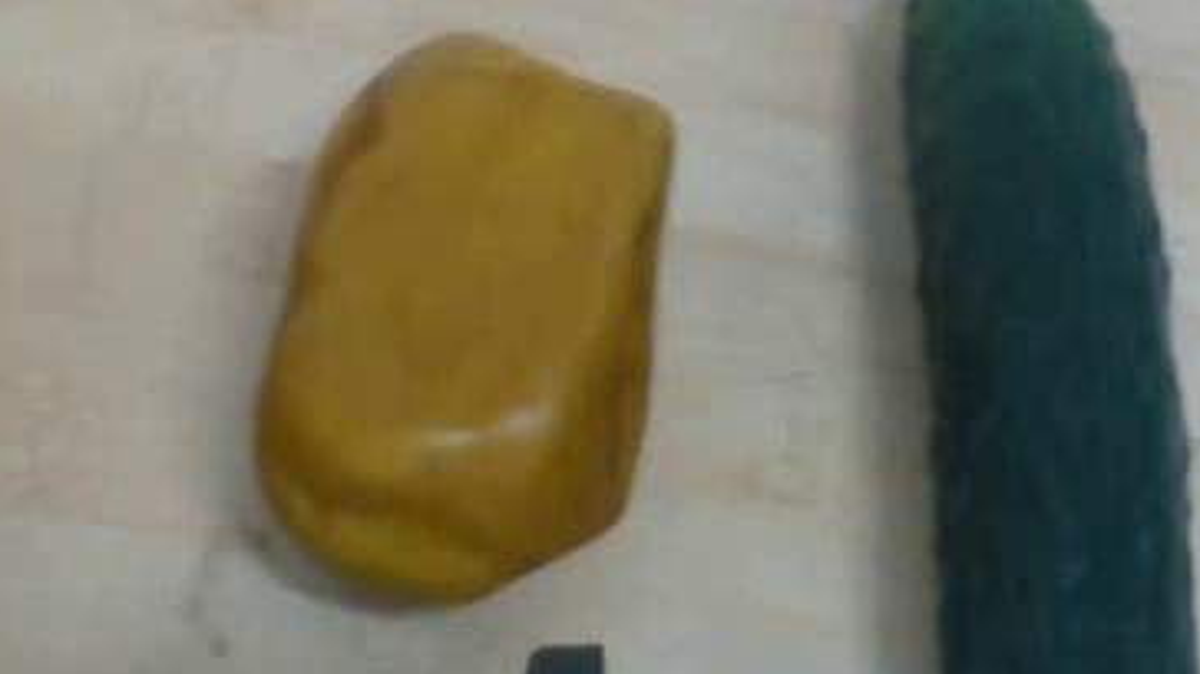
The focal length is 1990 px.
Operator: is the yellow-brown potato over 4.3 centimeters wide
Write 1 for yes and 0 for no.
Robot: 1
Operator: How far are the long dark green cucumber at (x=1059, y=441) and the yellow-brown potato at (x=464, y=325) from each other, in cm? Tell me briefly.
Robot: Roughly 9 centimeters.
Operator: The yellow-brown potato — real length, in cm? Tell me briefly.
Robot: Around 9 centimeters long.
